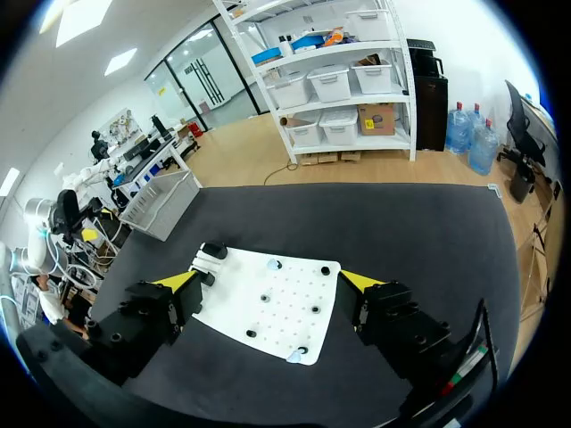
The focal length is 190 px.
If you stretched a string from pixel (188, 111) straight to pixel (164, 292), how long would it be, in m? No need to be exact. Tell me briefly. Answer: Between pixel (188, 111) and pixel (164, 292), the distance is 5.0 meters.
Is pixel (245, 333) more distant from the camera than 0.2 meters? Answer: Yes
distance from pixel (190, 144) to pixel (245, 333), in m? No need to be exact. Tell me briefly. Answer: Taking depth into account, pixel (190, 144) and pixel (245, 333) are 4.0 meters apart.
